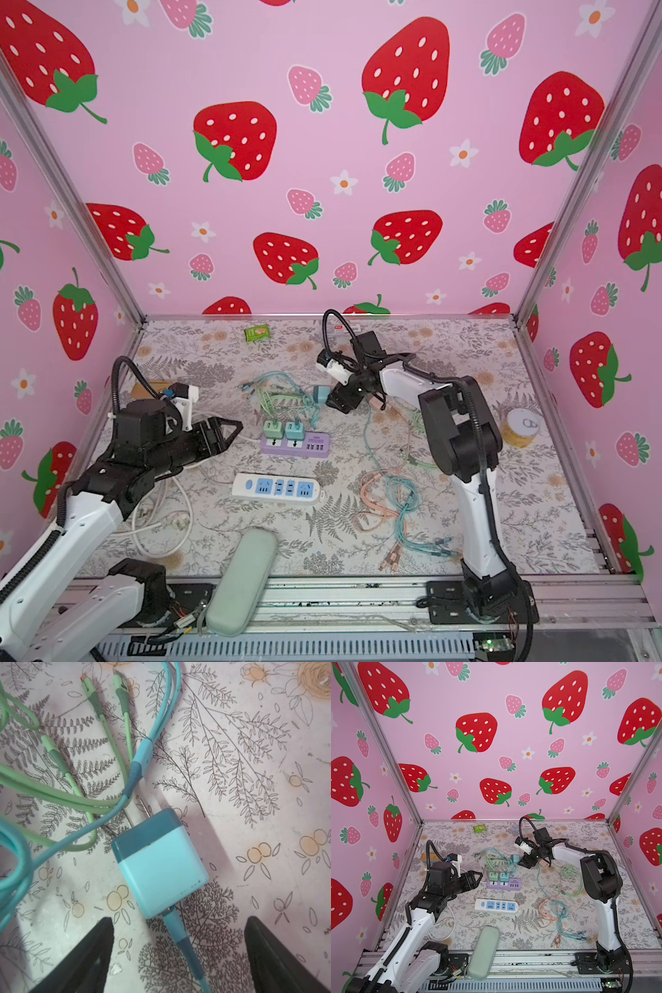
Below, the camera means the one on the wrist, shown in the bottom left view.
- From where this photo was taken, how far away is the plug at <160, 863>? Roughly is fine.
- Depth: 10 centimetres.
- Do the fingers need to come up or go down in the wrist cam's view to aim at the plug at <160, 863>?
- Direction: up.
